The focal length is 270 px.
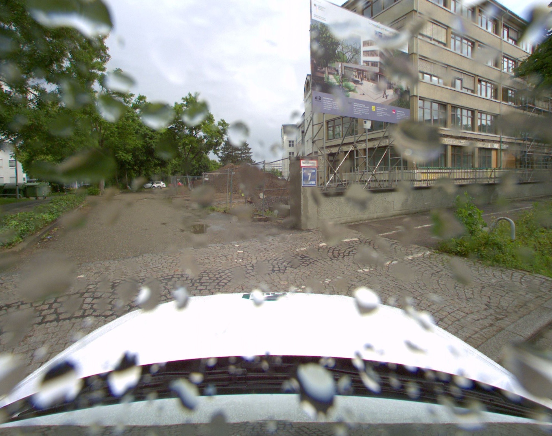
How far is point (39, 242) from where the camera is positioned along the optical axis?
593cm

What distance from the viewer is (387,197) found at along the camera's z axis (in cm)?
952

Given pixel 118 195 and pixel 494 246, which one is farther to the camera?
pixel 118 195

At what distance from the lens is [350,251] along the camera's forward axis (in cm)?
550

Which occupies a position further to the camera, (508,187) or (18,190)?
(18,190)

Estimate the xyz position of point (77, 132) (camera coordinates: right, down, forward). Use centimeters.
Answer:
(-1105, -463, 1417)

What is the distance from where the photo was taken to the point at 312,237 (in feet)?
21.5

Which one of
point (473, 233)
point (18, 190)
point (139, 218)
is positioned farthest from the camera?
point (18, 190)

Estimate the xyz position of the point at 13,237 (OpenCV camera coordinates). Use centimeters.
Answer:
(-520, 38, 518)

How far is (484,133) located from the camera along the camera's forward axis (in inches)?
1260

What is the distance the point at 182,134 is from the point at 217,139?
173 inches

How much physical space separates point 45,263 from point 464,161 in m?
36.4

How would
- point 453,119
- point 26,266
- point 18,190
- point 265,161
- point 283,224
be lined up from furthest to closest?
point 453,119
point 18,190
point 265,161
point 283,224
point 26,266

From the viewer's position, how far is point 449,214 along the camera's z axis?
6160 mm

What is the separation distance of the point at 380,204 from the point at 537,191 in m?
13.6

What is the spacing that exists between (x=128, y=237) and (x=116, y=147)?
28.3 metres

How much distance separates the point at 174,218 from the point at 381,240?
721 centimetres

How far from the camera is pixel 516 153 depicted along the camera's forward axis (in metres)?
37.5

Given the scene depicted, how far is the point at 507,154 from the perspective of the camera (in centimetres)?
3612

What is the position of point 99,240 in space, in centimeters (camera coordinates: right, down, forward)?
(-420, 52, 635)

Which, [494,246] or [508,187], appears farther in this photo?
[508,187]

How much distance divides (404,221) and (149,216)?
923 centimetres

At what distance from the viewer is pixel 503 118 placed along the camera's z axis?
34.2 metres
